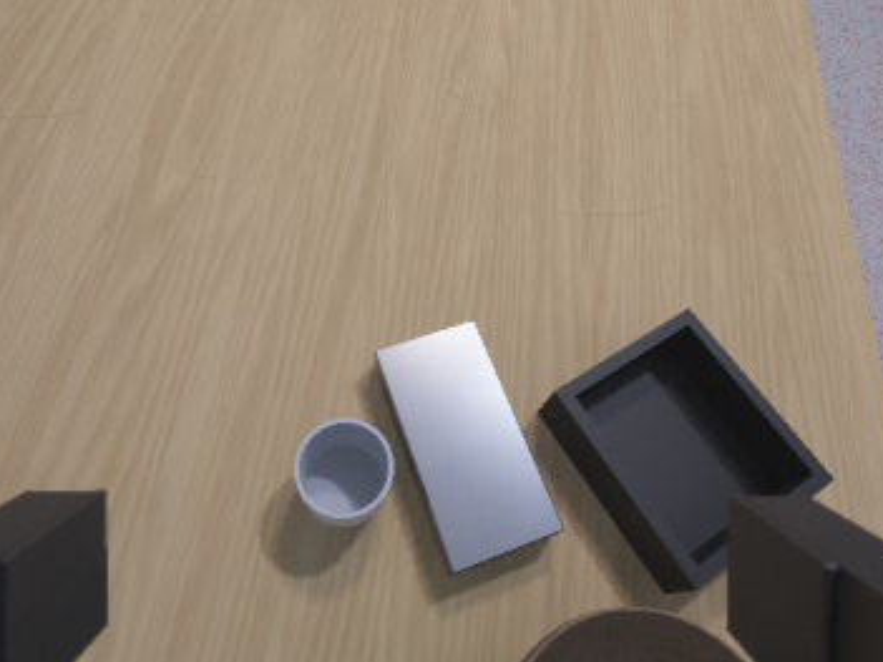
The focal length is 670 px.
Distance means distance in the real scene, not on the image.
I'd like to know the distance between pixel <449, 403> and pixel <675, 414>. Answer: About 12.4 cm.
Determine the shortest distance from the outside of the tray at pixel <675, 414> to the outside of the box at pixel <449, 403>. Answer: About 1.9 cm.
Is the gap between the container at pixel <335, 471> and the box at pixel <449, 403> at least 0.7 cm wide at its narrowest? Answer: Yes.
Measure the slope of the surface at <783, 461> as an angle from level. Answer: About 89°.
